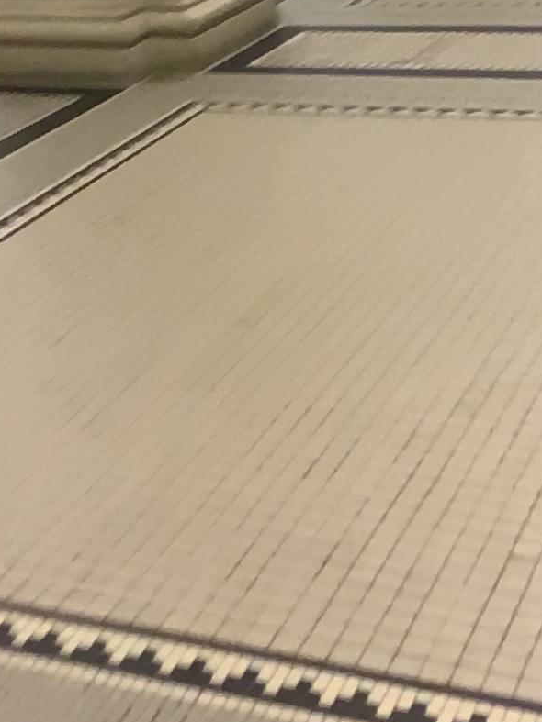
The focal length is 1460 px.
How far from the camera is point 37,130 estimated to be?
4611 mm

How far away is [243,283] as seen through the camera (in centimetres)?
333

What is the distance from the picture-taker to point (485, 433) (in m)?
2.59

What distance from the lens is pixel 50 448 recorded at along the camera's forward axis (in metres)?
2.72

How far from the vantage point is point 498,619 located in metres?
2.10

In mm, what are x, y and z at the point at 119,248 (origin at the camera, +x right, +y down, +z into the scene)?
(-374, -279, 3603)

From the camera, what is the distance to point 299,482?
8.25 ft

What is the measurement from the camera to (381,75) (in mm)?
4777

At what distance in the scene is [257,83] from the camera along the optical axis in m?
4.84

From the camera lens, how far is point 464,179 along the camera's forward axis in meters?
3.79
